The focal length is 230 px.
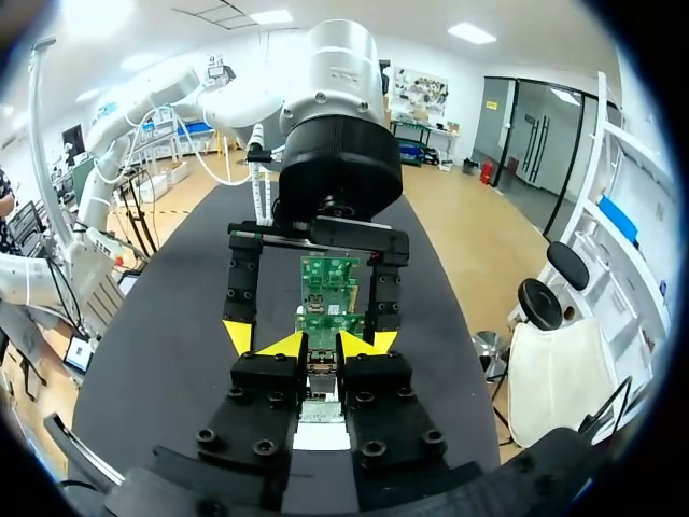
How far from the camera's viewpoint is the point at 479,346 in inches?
41.60

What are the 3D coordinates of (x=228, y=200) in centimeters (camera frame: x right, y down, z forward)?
(-31.7, -15.8, 65.1)

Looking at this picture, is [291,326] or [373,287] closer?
[373,287]

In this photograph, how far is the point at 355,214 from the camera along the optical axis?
0.146 m

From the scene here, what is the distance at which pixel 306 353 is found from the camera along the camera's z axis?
4.76 inches

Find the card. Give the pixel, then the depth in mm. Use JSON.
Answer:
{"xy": [325, 282], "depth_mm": 272}

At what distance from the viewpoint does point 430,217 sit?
216.8 centimetres

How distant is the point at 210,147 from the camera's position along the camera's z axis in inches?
132.30

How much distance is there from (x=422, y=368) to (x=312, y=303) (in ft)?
0.728

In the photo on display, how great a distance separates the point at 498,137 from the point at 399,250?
4.631m

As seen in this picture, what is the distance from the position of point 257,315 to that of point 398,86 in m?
4.146

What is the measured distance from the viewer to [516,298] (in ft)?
4.347

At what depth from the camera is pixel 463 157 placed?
3844mm

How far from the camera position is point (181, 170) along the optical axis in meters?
2.737

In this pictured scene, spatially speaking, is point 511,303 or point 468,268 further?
point 468,268

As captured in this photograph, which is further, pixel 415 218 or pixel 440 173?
pixel 440 173

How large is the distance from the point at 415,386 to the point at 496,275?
5.935ft

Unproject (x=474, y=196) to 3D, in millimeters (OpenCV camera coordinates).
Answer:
(2095, -796, 2764)
